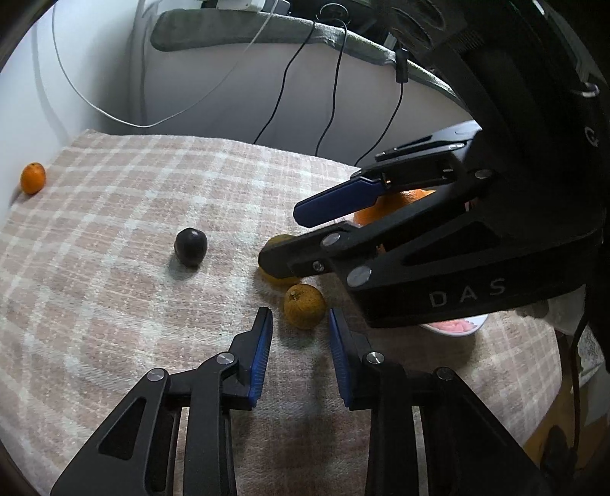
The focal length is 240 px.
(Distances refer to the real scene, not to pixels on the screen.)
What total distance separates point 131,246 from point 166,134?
0.359 m

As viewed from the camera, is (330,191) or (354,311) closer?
(330,191)

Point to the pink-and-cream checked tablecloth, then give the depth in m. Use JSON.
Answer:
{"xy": [115, 306], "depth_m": 0.108}

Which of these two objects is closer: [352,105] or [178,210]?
[178,210]

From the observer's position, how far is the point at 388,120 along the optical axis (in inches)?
14.47

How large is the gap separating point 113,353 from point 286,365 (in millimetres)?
102

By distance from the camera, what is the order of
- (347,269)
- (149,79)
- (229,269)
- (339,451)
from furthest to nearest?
(149,79), (229,269), (339,451), (347,269)

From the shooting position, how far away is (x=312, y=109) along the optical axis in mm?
356

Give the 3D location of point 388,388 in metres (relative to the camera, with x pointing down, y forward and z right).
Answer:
(0.042, 0.061, 0.027)

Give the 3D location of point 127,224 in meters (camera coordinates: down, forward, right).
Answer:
(-0.023, 0.148, -0.137)

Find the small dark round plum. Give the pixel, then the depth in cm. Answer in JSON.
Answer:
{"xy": [191, 245], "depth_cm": 13.8}

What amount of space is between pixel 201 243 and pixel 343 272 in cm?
10.5

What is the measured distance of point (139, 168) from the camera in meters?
0.189

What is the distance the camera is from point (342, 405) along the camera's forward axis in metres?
0.112

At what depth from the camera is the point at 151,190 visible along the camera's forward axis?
17.7 centimetres

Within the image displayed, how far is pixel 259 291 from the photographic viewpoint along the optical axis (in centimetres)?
14.9

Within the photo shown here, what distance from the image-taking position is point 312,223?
0.146 metres

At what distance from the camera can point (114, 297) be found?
0.365 feet

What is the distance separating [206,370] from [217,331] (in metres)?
0.056
